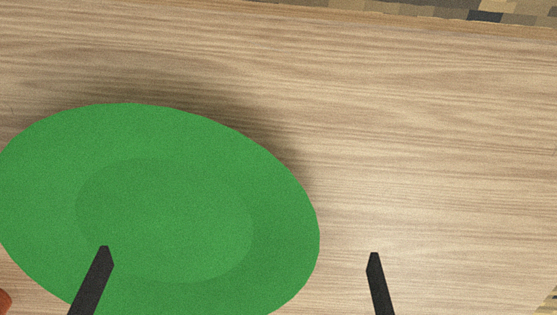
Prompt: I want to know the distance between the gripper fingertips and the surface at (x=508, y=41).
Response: Around 18.8cm

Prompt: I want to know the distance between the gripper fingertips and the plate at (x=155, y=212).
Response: Around 15.5cm

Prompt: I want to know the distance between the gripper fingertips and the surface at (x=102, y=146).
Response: Around 14.3cm

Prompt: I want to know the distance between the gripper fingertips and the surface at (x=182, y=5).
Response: Around 14.0cm

